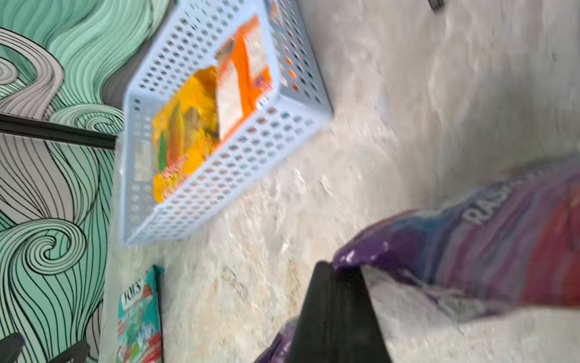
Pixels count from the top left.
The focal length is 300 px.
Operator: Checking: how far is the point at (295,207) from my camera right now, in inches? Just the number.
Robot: 12.4
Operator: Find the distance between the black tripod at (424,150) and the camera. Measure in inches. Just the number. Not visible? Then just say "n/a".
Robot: n/a
